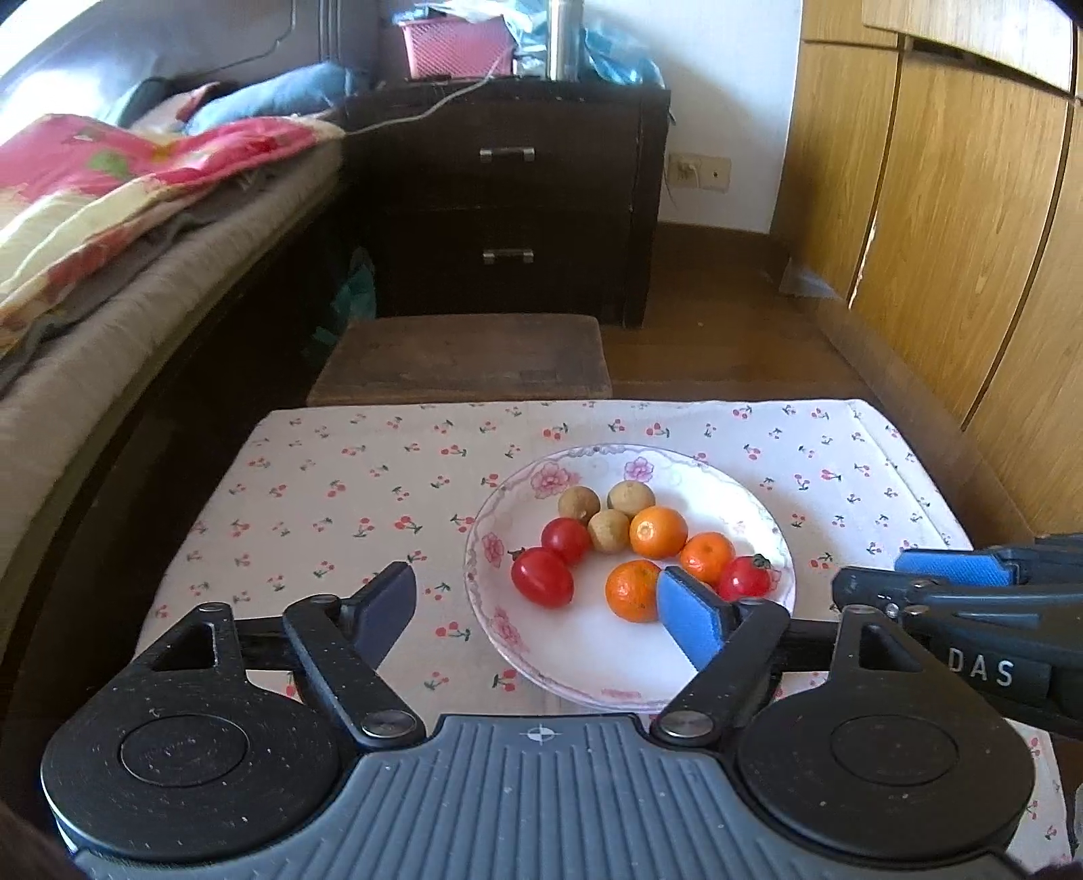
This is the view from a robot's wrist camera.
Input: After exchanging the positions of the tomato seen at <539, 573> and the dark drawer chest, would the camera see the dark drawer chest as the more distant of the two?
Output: No.
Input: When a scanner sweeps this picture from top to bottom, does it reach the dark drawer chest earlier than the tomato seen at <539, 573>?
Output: Yes.
